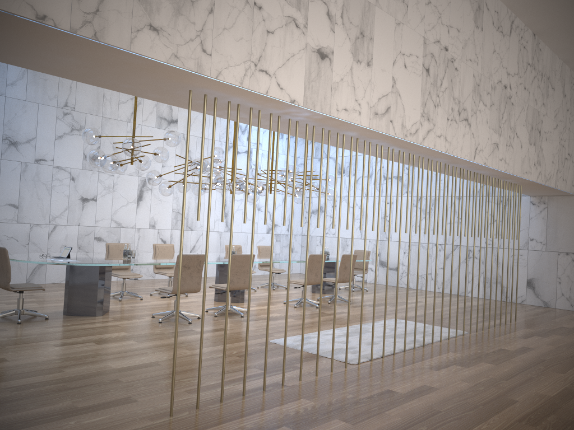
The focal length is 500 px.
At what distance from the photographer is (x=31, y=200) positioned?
10229mm

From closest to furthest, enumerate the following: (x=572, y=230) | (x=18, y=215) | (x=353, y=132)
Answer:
(x=353, y=132) < (x=18, y=215) < (x=572, y=230)

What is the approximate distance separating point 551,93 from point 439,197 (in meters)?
4.32

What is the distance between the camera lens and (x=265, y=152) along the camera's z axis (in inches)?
591

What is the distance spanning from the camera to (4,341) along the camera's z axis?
558 centimetres

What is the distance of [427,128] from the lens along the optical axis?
587cm

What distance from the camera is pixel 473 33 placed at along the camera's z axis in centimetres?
674

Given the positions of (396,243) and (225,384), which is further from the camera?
(396,243)

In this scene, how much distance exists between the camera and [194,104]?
14.5ft

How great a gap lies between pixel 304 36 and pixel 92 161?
4492 mm

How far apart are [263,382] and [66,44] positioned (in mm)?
3253

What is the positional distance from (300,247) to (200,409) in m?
12.4

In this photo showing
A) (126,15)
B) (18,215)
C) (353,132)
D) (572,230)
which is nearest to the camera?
(126,15)

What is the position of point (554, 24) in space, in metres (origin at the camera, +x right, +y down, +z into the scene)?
(4.35, -3.10, 8.09)

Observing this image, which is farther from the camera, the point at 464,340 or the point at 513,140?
the point at 513,140

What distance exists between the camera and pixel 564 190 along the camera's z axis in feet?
32.7

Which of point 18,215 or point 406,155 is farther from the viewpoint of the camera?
point 18,215

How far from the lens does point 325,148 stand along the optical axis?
1580cm

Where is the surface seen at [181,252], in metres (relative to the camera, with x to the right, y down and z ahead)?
(-0.79, 0.28, 3.73)

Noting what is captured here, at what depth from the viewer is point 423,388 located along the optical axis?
4.70 m

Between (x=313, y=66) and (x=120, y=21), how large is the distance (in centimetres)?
182

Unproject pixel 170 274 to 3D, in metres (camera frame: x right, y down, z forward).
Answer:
(-2.25, 1.15, 9.59)

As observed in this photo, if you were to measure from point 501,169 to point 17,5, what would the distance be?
22.3 feet
